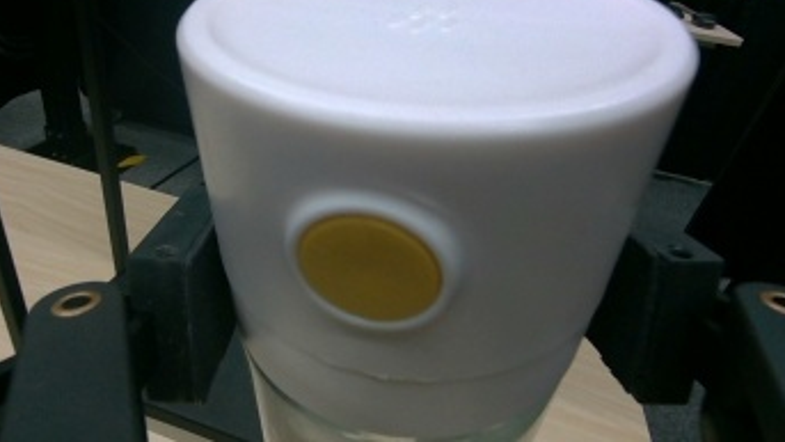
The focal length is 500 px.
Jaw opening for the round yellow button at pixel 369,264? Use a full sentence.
The round yellow button at pixel 369,264 is approximately 1.5 cm in width.
